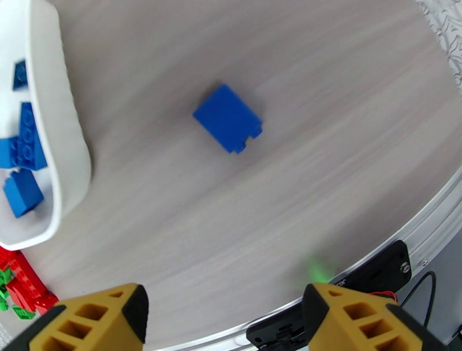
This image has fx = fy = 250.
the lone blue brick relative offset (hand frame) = left: 0 inches, up: 2 inches and forward: 4 inches
